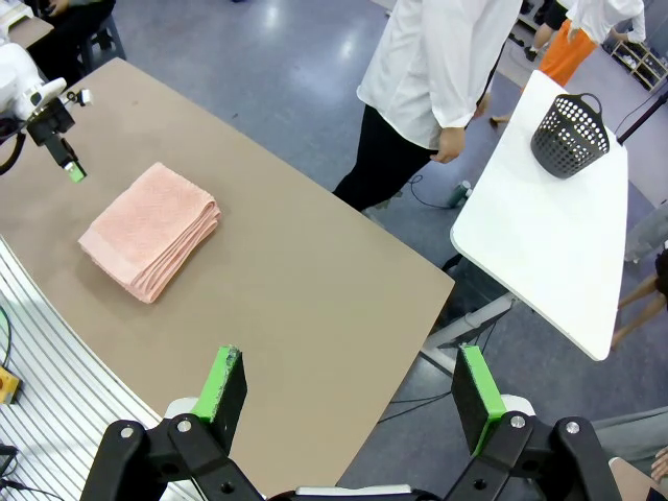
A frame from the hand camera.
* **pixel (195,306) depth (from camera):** 69 cm
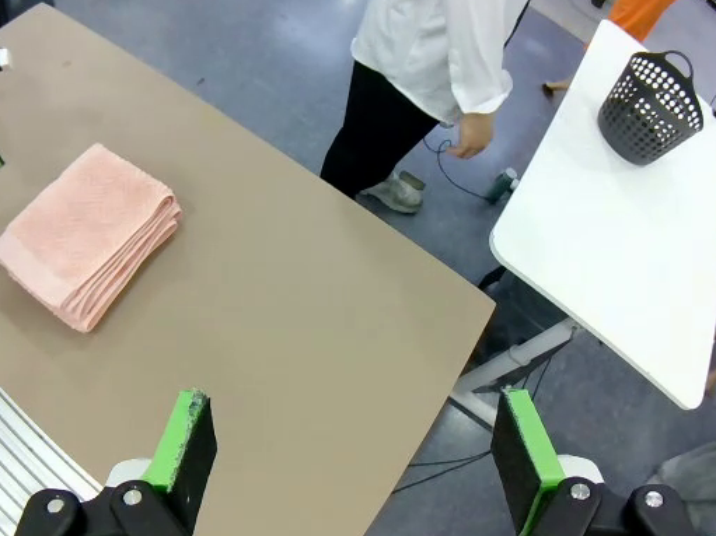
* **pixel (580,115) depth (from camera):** 116 cm
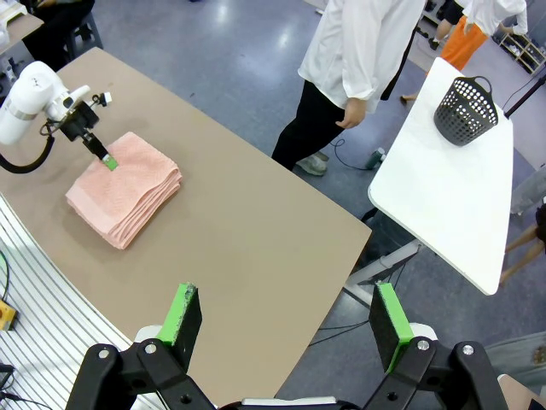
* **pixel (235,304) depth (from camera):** 68 cm
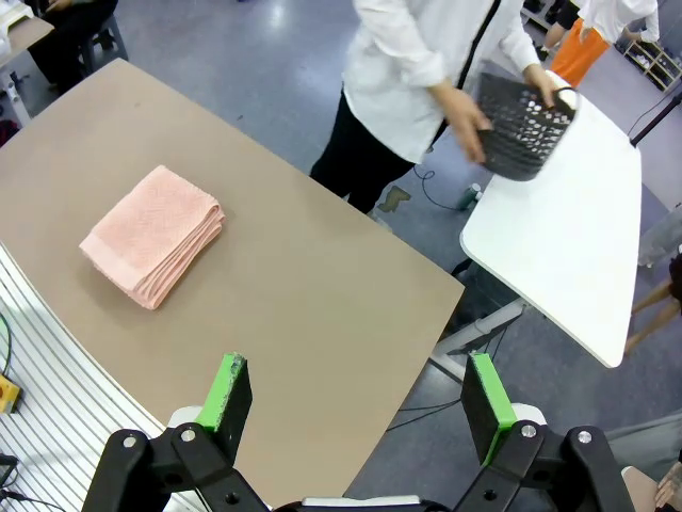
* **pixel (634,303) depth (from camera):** 207 cm
